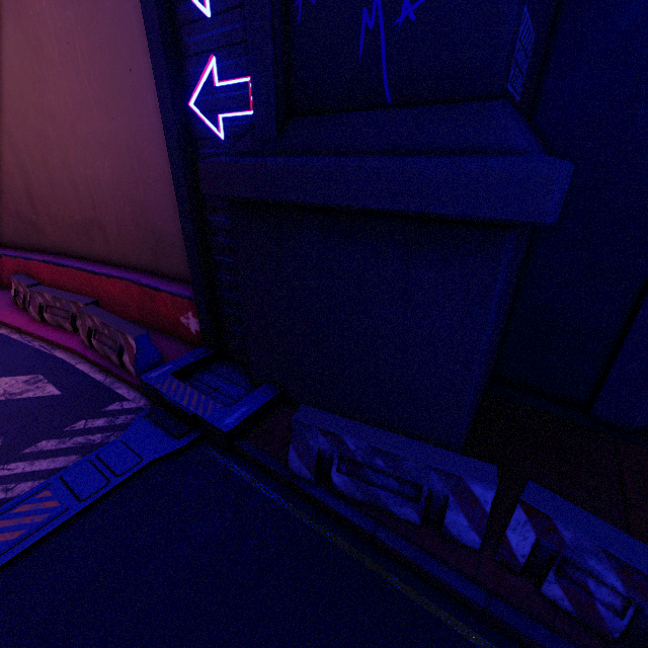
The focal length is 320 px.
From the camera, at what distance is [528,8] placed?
295cm

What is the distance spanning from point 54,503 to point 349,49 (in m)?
6.68

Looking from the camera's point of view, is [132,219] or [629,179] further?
[132,219]

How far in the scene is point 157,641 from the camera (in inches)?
122

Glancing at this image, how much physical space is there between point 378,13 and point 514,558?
5829mm

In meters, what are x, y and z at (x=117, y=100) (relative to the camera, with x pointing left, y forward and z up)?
(4.37, 6.88, 4.74)

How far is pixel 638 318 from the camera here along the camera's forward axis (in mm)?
4691

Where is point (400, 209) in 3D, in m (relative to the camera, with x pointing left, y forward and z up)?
(-0.76, 3.22, 1.14)

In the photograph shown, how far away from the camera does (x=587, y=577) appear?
9.89ft

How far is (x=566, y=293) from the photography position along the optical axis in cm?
534

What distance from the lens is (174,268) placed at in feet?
26.5

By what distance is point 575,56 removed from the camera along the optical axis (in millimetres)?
4332

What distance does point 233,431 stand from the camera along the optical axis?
16.5ft

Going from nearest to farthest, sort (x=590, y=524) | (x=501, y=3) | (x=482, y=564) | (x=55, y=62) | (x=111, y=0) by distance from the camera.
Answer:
(x=501, y=3) < (x=590, y=524) < (x=482, y=564) < (x=111, y=0) < (x=55, y=62)

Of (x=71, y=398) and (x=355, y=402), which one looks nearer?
(x=355, y=402)

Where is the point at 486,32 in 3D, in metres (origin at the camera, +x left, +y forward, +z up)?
(-1.46, 2.92, 2.62)

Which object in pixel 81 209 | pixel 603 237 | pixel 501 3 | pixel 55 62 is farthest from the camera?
pixel 81 209

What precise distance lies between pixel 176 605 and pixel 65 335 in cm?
752

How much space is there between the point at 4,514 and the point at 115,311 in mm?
6108

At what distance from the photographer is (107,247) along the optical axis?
30.0 feet

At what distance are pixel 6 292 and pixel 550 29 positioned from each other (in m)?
15.5

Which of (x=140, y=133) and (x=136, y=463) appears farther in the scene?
(x=140, y=133)

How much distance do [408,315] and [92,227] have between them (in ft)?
31.2
